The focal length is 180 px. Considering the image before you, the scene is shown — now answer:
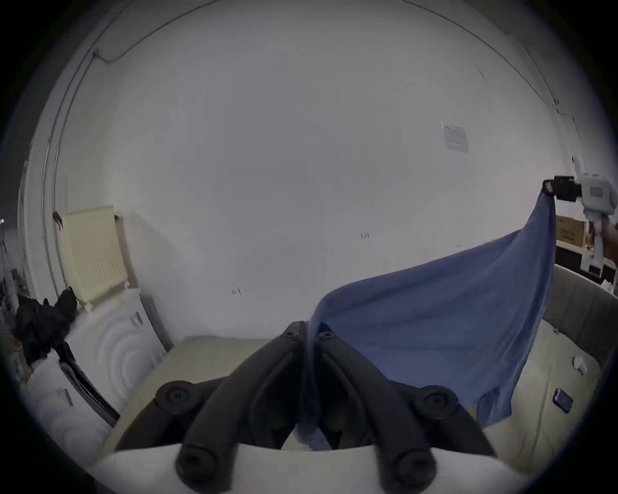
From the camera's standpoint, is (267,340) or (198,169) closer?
(198,169)

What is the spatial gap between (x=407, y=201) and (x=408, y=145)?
288 millimetres

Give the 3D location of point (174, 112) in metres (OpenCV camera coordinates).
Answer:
(-0.732, -0.737, 0.620)

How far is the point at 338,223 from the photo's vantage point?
79.3 cm

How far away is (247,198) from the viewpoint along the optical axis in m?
0.76

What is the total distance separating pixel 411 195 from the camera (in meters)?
0.77

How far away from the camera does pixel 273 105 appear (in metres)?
0.66

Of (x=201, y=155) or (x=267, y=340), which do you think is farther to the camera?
(x=267, y=340)

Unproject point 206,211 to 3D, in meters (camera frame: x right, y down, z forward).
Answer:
(-0.482, -0.170, 0.759)

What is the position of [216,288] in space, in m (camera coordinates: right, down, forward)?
(-0.473, 0.209, 0.842)

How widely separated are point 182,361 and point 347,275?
93.8 centimetres

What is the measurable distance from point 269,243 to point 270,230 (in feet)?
0.19

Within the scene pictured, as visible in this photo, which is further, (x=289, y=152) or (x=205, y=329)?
(x=205, y=329)

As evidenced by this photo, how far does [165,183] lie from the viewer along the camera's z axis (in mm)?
715

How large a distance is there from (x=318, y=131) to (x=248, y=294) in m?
0.83

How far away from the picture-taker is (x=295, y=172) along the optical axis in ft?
2.43

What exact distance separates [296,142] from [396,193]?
1.665 ft

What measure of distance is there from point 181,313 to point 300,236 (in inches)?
33.60

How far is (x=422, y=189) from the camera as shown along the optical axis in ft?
2.52

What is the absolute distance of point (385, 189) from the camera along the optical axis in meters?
0.77

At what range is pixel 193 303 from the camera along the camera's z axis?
858mm
